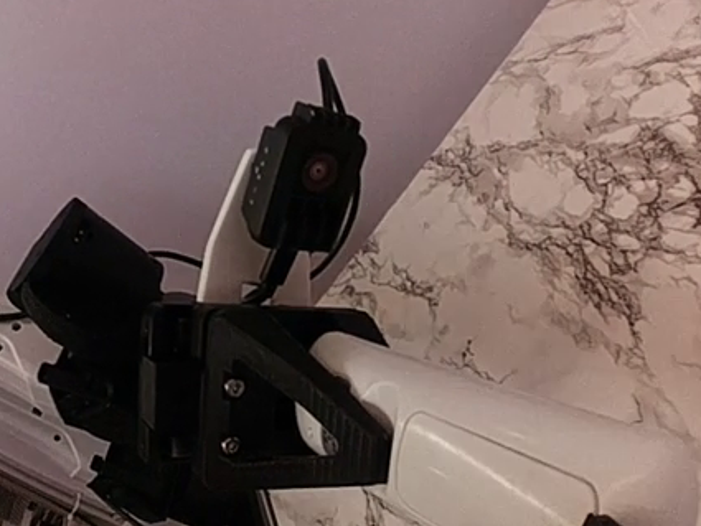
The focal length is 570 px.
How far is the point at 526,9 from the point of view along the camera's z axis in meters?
0.68

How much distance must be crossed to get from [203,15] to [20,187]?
279 mm

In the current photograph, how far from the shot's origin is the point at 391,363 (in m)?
0.17

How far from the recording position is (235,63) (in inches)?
23.51

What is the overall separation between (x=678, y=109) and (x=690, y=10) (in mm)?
122

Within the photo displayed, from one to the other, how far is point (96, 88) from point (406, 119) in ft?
1.19

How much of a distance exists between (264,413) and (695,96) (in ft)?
1.19

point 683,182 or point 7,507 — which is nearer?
point 683,182

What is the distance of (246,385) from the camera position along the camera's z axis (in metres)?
0.19

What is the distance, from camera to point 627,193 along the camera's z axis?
358 mm

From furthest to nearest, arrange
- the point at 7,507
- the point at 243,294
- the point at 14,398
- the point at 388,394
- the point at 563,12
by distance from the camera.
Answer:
the point at 7,507 → the point at 563,12 → the point at 14,398 → the point at 243,294 → the point at 388,394

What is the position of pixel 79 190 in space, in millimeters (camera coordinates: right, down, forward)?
(-301, -82, 582)

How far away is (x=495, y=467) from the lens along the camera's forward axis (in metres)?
0.12

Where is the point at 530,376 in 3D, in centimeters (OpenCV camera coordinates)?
(11.3, 7.1, 34.1)

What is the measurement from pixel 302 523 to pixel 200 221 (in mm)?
359

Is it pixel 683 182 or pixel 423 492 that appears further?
pixel 683 182

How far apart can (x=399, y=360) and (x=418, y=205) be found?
16.81 inches

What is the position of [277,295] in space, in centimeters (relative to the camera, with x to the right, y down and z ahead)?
(-3.0, 1.4, 23.3)

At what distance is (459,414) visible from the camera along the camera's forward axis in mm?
133

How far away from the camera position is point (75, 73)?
54.5cm

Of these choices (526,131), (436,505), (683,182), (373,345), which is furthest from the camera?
(526,131)

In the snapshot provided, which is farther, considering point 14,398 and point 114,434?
point 14,398

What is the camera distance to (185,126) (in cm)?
60.0
